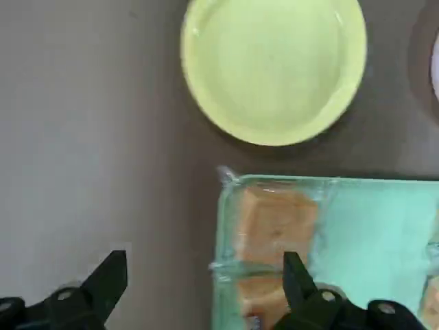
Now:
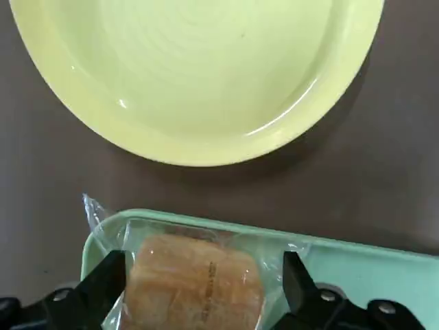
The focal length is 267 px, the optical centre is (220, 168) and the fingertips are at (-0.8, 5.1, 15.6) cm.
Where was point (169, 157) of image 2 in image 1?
[260, 141]
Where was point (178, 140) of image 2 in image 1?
[263, 132]
